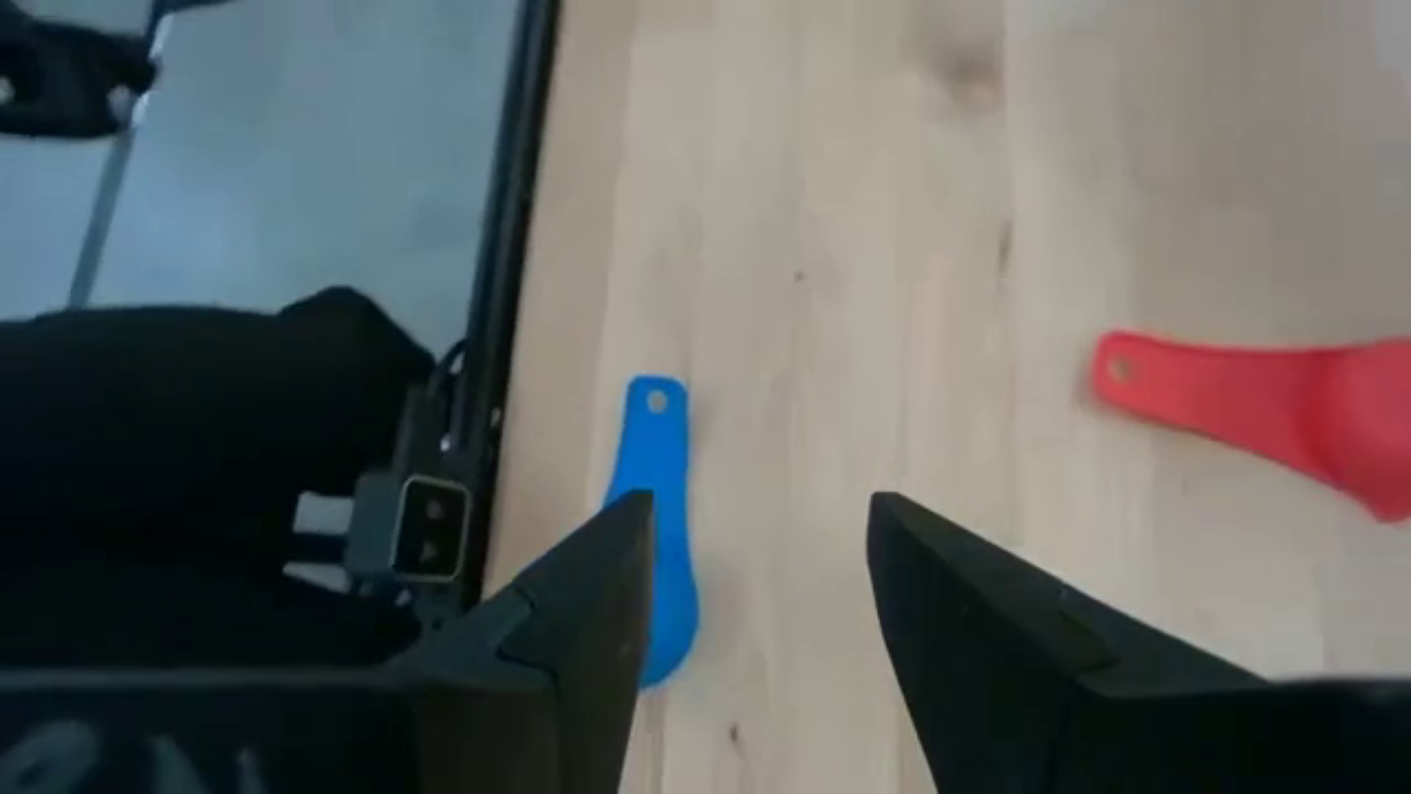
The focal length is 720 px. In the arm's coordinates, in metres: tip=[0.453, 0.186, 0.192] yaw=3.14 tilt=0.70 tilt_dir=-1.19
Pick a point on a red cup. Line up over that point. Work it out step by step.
Red cup: pixel (1279, 409)
Spot straight below the gripper: (881, 572)
Error right in the picture ≈ 0.147 m
Error up in the picture ≈ 0.056 m
Picture right, in the arm's axes = (cos(yaw), sin(yaw)) = (cos(3.14), sin(3.14)) = (-1.000, 0.002)
Picture up, in the arm's axes = (-sin(yaw), cos(yaw)) = (-0.002, -1.000)
Move = error right × picture right + error up × picture up = 0.147 × (-1.000, 0.002) + 0.056 × (-0.002, -1.000) = (-0.147, -0.056) m
Target = tip + move = (0.453, 0.186) + (-0.147, -0.056) = (0.306, 0.130) m
Length of the move = √((-0.147)² + (-0.056)²) = 0.157 m
Lined up to begin with (within 0.02 m)? 0.157 ≥ 0.02, so no
